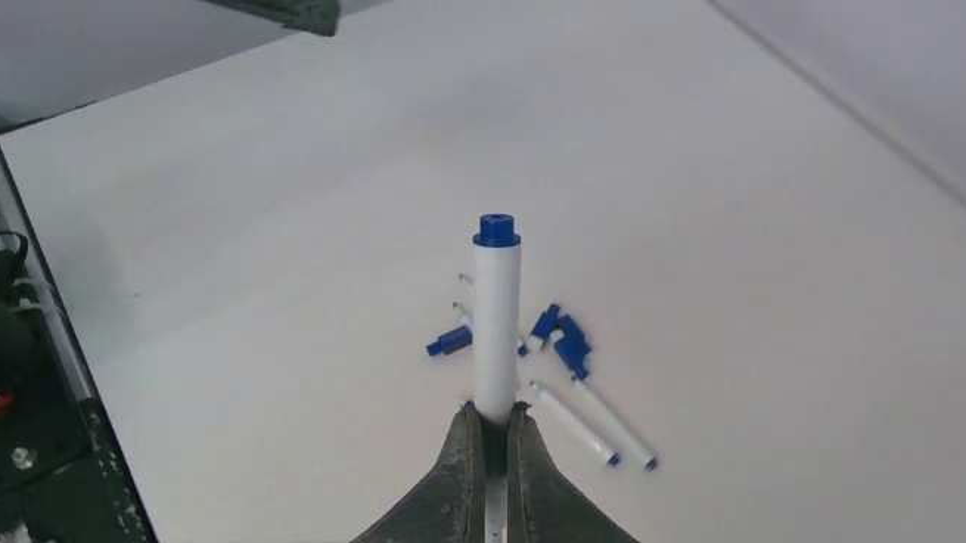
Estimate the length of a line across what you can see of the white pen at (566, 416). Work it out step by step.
True size ≈ 8.4 cm
Opposite edges: (529, 383), (617, 462)
Size in the image = √((617 - 529)² + (462 - 383)²) = 118 px
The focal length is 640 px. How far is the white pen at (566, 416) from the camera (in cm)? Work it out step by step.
Depth = focal length × true size / size in the image = 640 × 8.4 / 118 = 45.6 cm
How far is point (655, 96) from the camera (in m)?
0.626
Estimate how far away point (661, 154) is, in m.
0.589
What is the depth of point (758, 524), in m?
0.424
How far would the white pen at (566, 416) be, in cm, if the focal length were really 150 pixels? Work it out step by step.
Depth = focal length × true size / size in the image = 150 × 8.4 / 118 = 10.7 cm
